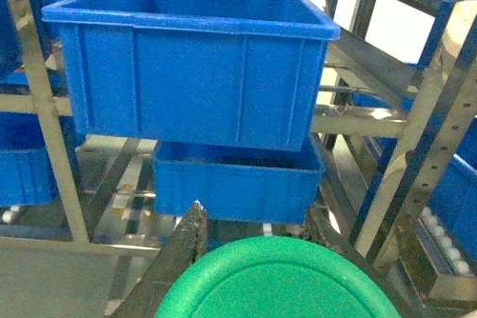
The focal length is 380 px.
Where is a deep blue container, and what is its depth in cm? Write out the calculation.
Location: (170, 59)
Edges: (64, 50), (322, 70)
Size in pixels = sqrt((322 - 64)^2 + (70 - 50)^2) = 259 px
Real size ≈ 32.1 cm
Depth = focal length * real size / size in pixels = 380 * 32.1 / 259 = 47.1 cm
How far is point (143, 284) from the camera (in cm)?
6.7
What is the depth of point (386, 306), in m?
0.064
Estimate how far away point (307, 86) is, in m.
0.472
